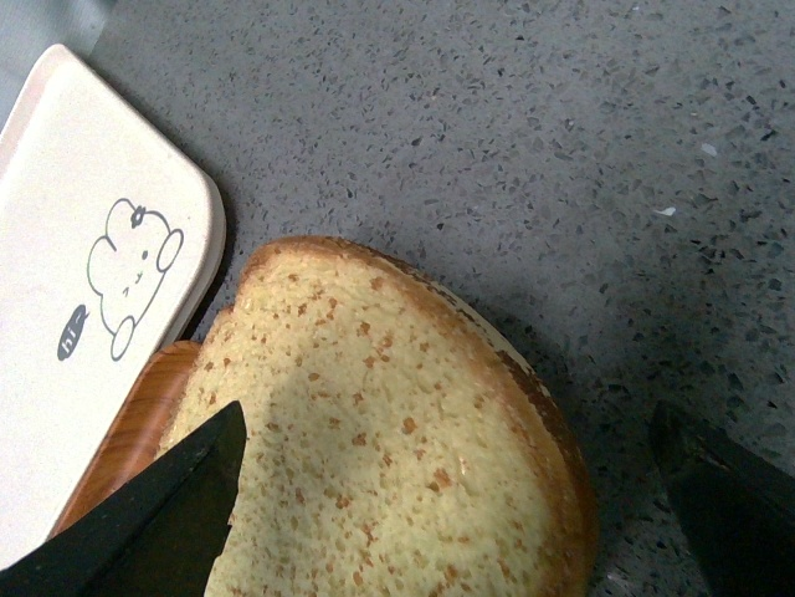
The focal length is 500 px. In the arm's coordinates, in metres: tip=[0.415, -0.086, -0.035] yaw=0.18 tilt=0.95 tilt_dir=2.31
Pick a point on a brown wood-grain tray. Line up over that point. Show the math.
Brown wood-grain tray: pixel (128, 448)
Going straight down, the gripper lands at: (437, 415)
Error right in the picture ~ -0.150 m
Error up in the picture ~ -0.013 m
Picture right, in the arm's axes = (cos(yaw), sin(yaw)) = (cos(0.18), sin(0.18)) = (0.984, 0.179)
Picture up, in the arm's axes = (-sin(yaw), cos(yaw)) = (-0.179, 0.984)
Move = error right * picture right + error up * picture up = -0.150 * (0.984, 0.179) + (-0.013) * (-0.179, 0.984) = (-0.145, -0.040) m
New position = tip + move = (0.415, -0.086) + (-0.145, -0.040) = (0.270, -0.126) m
Length of the move = sqrt((-0.145)**2 + (-0.040)**2) = 0.150 m
Lined up before the move (within 0.02 m)? 0.150 >= 0.02, so no
